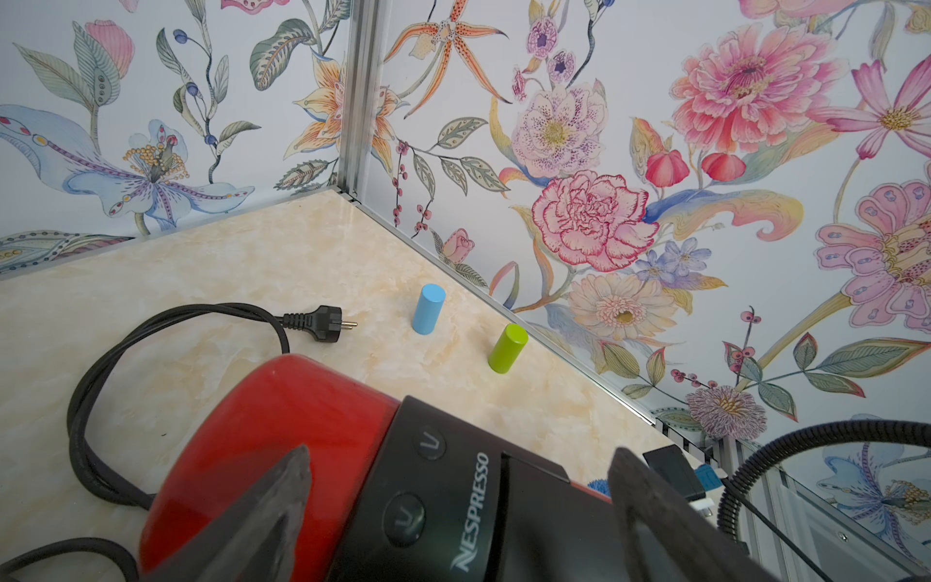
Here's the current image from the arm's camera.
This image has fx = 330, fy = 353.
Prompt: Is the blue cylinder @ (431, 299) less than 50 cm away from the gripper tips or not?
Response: yes

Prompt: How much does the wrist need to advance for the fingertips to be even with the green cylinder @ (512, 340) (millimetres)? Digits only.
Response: 250

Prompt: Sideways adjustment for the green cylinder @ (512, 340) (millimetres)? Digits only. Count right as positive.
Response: 60

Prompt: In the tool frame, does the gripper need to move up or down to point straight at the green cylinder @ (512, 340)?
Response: down

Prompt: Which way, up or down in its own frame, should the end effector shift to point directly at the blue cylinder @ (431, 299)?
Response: down

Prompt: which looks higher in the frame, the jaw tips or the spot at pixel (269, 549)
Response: the jaw tips

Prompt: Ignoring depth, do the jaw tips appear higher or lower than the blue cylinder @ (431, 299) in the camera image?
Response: lower

